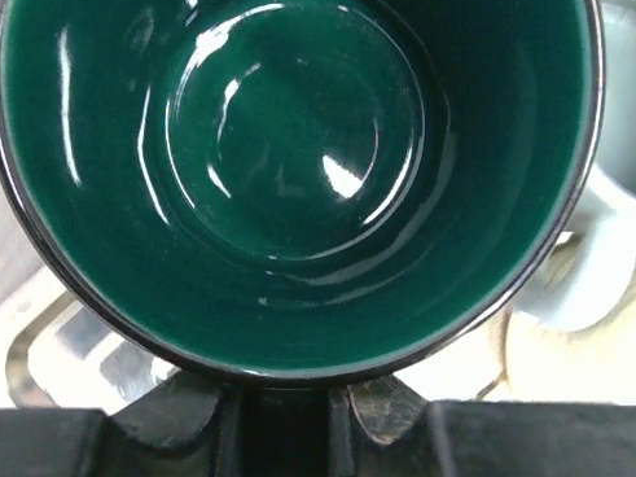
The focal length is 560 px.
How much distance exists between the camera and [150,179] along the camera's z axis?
129 millimetres

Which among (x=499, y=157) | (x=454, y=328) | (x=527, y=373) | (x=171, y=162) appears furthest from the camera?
(x=527, y=373)

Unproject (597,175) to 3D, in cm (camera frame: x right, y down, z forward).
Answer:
(8.4, -1.9, 17.2)

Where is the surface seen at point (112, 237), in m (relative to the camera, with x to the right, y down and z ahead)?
(-0.040, 0.000, 0.106)

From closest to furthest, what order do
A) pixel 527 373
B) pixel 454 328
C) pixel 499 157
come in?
pixel 454 328 < pixel 499 157 < pixel 527 373

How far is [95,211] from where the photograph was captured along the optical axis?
107 millimetres

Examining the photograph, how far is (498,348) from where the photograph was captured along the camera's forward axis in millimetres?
257

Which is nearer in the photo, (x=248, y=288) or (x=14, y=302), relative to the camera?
(x=248, y=288)

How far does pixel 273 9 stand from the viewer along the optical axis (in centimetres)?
13.3

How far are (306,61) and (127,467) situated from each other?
118mm

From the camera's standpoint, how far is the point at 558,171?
0.312ft

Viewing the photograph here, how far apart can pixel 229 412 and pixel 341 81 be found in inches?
3.37

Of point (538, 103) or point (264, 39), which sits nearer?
point (538, 103)

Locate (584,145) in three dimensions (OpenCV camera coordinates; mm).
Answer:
(43, -15, 92)

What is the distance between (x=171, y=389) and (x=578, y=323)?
0.152 meters

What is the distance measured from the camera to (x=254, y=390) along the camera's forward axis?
0.090 m

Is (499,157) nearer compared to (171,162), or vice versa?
(499,157)

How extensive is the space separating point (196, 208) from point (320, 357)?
5.8cm

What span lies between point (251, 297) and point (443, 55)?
0.068 meters

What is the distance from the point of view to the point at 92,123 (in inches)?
4.45

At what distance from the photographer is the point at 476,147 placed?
12.0cm

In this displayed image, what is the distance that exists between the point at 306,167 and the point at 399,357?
6.3cm

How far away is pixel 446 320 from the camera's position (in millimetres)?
91
